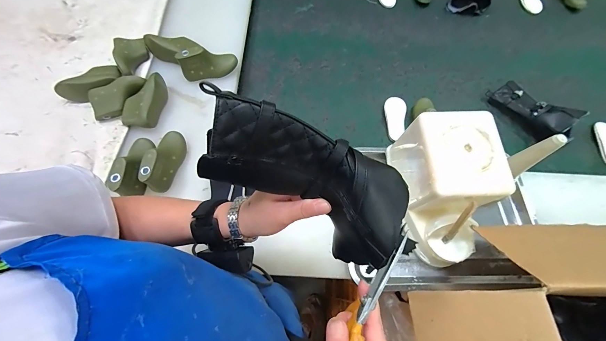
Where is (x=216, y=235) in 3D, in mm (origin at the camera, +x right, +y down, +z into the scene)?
(-102, 76, 314)

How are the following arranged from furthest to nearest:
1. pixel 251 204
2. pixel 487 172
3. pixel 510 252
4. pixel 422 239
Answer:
1. pixel 422 239
2. pixel 487 172
3. pixel 510 252
4. pixel 251 204

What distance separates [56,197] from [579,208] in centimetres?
87.4

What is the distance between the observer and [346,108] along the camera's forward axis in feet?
2.435

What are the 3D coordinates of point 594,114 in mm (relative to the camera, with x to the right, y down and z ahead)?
(803, -154, 750)

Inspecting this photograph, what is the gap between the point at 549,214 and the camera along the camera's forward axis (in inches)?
22.31

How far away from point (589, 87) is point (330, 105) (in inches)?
29.88

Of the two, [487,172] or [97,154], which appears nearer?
[487,172]

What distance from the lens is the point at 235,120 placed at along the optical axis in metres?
0.201

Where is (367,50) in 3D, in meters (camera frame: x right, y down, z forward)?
(0.191, -0.361, 0.807)

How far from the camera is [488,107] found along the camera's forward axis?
757mm

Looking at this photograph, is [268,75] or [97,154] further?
[268,75]

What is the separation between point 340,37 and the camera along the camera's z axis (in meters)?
0.830

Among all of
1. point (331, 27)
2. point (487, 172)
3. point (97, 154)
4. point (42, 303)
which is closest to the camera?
point (42, 303)

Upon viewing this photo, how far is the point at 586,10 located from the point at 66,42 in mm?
1614

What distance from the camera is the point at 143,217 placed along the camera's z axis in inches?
12.53

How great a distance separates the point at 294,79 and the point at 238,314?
66.8 centimetres

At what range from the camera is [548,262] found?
14.04 inches

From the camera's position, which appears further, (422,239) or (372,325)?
(422,239)

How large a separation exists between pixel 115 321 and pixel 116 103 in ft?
1.960

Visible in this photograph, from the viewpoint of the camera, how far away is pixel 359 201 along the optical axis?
0.736 ft

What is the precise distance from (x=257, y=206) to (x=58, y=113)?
647 mm

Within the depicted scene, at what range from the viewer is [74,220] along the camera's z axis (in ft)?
0.787
